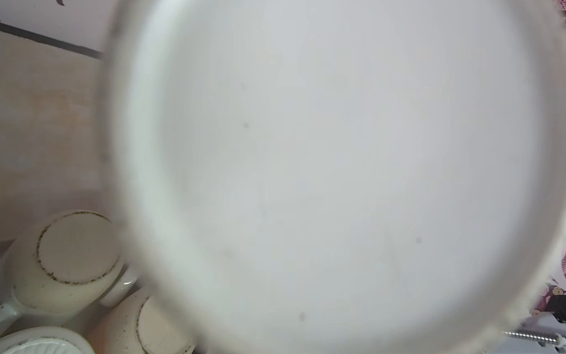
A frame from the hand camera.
Work out how far point x=92, y=280 is from the camera's viewpoint. Answer in cm. Round it. 30 cm
I'd like to know how much farther point x=7, y=114 is than point x=558, y=319 from where the camera is. Answer in cm. Round it. 16 cm
How much distance separates the camera from point x=48, y=11? Answer in cm. Round it. 50 cm
